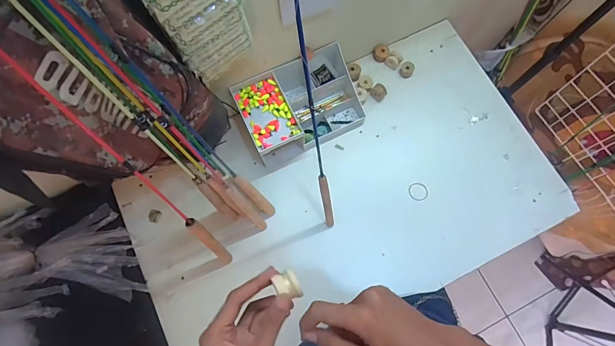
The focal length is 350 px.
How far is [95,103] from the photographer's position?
317 mm

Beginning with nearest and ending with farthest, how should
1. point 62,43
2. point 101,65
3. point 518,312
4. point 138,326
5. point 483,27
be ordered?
1. point 62,43
2. point 101,65
3. point 138,326
4. point 483,27
5. point 518,312

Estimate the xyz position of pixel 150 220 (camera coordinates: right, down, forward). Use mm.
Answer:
(-309, 93, 679)

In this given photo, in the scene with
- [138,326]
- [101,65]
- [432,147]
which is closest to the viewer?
[101,65]

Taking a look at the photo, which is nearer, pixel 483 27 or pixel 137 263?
pixel 137 263

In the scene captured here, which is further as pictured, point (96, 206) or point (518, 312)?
point (518, 312)

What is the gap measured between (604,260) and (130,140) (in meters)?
1.401

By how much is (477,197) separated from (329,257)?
1.047 feet

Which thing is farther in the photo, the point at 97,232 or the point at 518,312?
the point at 518,312

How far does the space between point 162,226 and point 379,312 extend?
1.671 feet

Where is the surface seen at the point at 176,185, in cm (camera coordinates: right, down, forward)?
(-26.9, 2.6, 71.2)

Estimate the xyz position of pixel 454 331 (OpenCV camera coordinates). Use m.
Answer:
(0.147, 0.158, 0.345)

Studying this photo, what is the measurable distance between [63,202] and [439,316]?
713 mm

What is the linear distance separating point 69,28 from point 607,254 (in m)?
1.446

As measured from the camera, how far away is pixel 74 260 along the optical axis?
63.0 cm

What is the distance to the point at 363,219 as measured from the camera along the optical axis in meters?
0.682

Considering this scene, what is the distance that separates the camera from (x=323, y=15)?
1.931 ft

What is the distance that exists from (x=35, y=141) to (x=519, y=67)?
1.168 metres

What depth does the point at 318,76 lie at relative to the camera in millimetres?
684

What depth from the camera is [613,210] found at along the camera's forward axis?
3.017ft

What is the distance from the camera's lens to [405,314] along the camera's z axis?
1.099 feet

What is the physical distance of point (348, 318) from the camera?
31.0 centimetres

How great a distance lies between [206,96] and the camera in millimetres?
505
